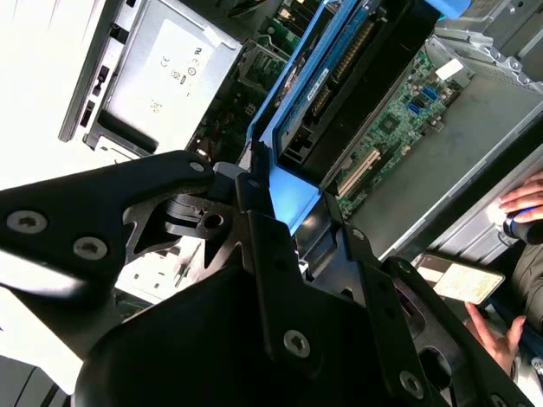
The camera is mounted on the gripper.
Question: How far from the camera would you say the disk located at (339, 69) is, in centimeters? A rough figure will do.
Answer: 13 centimeters

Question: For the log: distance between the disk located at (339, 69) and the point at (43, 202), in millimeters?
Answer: 109 millimeters

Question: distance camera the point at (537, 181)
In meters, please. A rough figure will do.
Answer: 0.48 meters

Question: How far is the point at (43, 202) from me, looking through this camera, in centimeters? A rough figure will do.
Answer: 7 centimeters

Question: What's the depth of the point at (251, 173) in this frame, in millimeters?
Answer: 124 millimeters

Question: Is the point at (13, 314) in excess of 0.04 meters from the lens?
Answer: Yes

